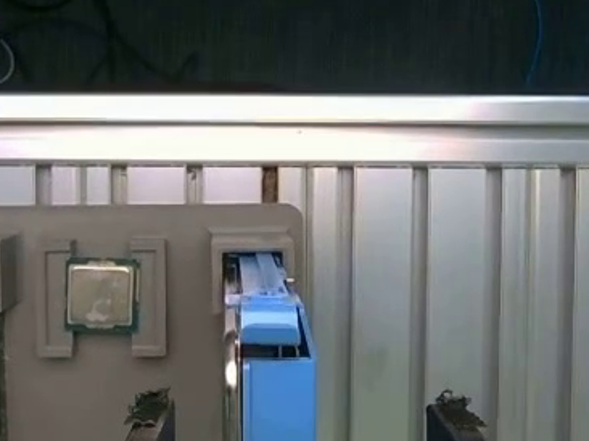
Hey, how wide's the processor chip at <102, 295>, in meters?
About 0.04 meters
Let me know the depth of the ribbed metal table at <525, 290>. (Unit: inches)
About 13 inches
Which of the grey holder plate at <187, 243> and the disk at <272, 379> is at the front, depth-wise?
The disk
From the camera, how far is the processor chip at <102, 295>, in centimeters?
About 32 centimeters
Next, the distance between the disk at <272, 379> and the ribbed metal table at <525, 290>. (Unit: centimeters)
About 22 centimeters
